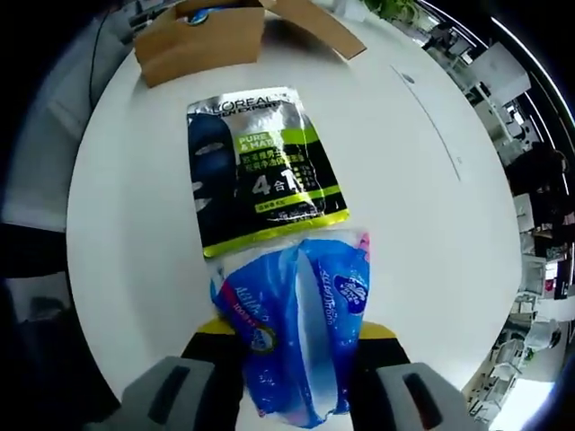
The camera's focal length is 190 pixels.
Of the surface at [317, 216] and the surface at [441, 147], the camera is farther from the surface at [441, 147].
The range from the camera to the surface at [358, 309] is 79 millimeters.
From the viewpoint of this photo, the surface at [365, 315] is 150 millimeters away.
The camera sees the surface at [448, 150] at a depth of 234 millimeters.
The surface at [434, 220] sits 190 millimeters from the camera.
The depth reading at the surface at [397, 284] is 163 millimeters.
